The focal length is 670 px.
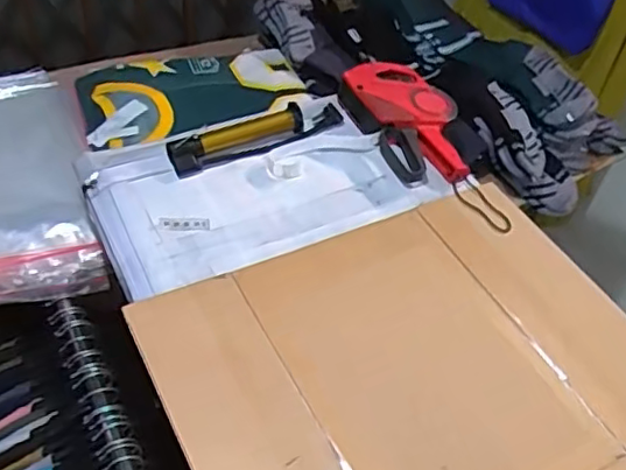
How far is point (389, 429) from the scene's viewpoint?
0.638 m

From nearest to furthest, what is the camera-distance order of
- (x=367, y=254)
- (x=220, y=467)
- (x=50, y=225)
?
(x=220, y=467)
(x=367, y=254)
(x=50, y=225)

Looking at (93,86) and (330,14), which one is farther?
(330,14)

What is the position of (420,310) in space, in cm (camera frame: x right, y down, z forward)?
(11.5, 8.2, 73.3)

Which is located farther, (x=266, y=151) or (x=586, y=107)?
(x=586, y=107)

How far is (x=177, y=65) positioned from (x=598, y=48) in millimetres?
959

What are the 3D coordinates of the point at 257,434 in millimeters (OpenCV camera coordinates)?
(-54, 189, 629)

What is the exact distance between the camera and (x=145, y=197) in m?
0.830

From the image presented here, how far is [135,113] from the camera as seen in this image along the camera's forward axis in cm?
103.1

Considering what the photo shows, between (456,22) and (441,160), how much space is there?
0.542 m

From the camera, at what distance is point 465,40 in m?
1.315

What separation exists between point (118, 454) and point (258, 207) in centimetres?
33.9

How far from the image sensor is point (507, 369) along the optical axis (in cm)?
69.6

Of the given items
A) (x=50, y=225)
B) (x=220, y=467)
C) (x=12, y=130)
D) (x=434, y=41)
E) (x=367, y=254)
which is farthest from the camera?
(x=434, y=41)

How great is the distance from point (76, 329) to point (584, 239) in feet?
5.091

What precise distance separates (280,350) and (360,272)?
0.140m

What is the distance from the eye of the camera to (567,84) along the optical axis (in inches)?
44.44

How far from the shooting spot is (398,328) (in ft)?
2.342

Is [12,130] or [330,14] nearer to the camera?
[12,130]

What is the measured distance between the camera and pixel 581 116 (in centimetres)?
109.8

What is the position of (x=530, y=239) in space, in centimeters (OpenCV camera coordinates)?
(26.4, 0.6, 83.5)

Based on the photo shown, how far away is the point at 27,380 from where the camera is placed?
2.968 feet

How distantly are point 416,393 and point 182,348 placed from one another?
23.9 cm
